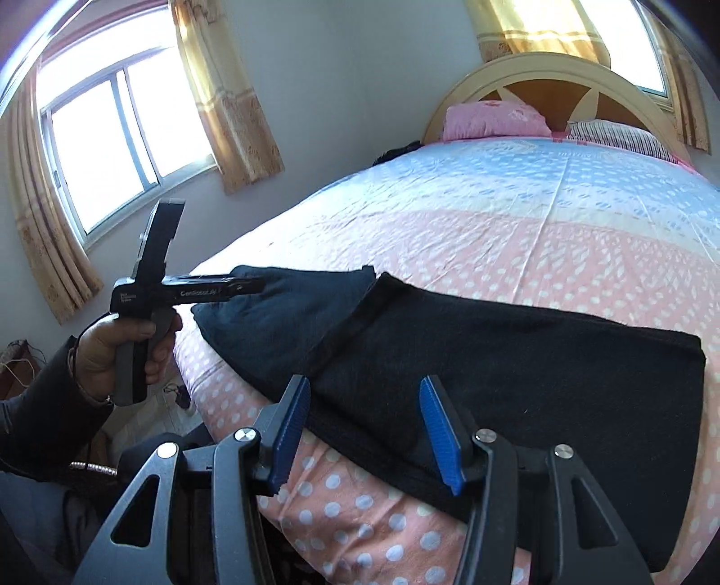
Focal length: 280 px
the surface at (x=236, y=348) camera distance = 0.271 metres.
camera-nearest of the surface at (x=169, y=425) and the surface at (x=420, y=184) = The surface at (x=420, y=184).
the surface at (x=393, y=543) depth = 0.103 metres.
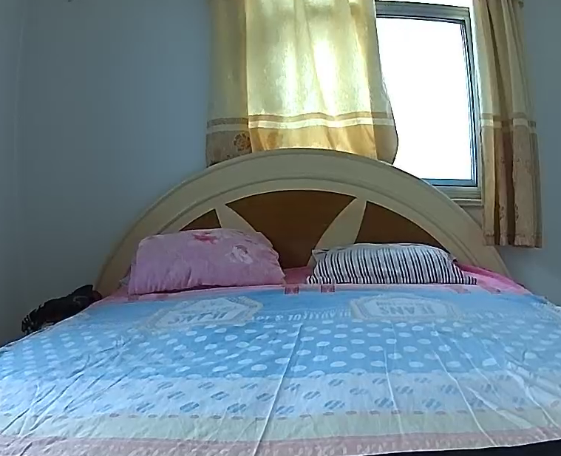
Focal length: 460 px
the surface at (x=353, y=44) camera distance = 2.053 metres.
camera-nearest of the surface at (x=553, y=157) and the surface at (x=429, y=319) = The surface at (x=429, y=319).
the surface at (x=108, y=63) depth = 2.162 metres.
